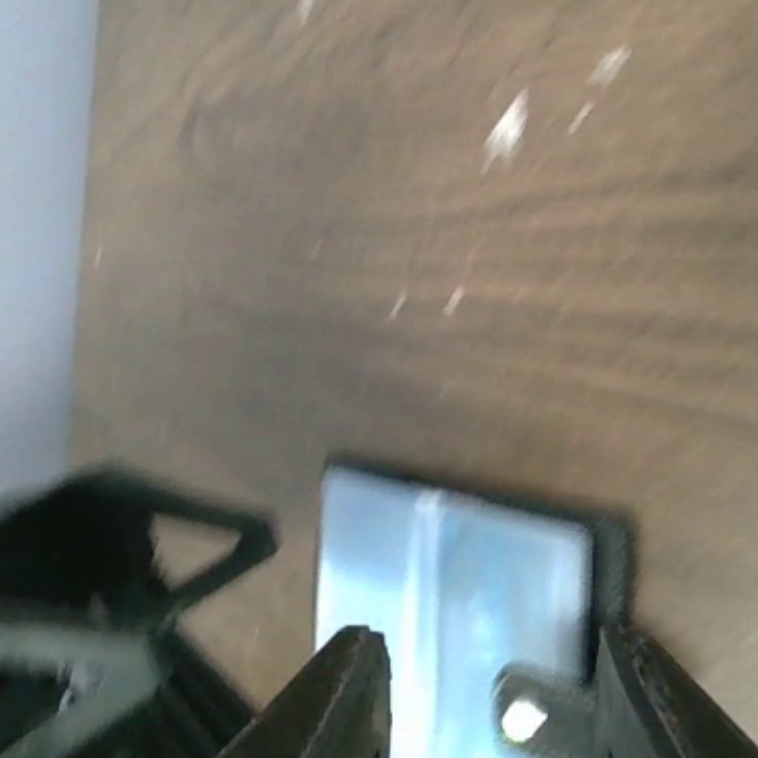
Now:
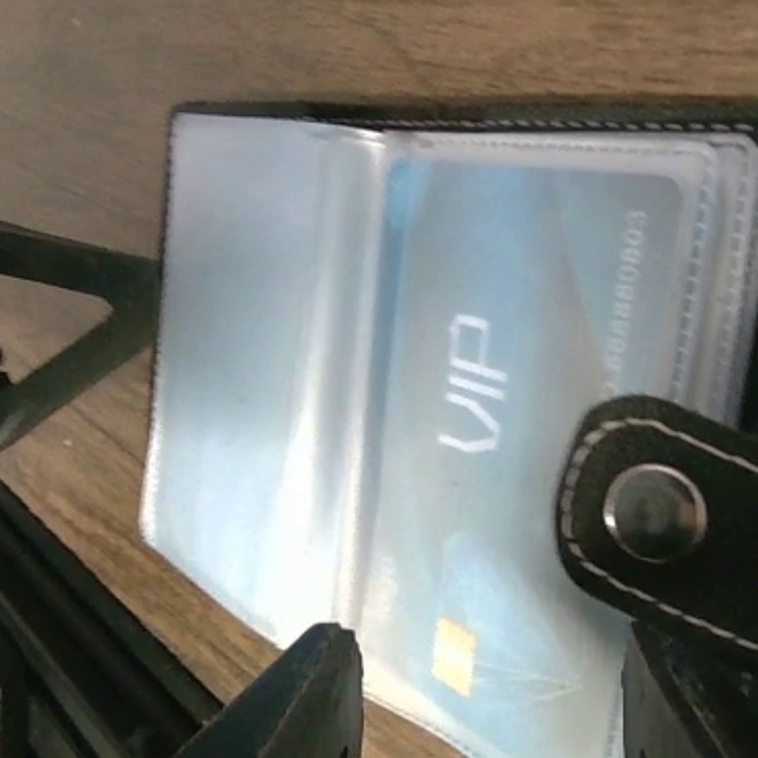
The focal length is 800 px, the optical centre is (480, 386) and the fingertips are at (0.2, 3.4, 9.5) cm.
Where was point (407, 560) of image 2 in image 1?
[459, 718]
